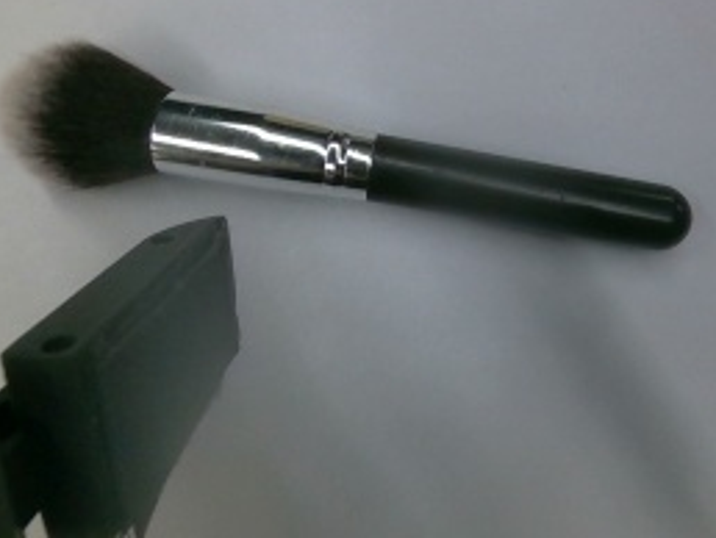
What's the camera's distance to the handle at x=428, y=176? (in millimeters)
It's 144 mm away.
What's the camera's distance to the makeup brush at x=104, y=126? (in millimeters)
It's 136 mm away.
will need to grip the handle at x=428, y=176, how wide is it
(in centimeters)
1.4 cm wide.
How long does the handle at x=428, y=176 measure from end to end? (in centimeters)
That's around 7.7 cm.
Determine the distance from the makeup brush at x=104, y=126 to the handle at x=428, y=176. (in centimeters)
7.5 cm or so.
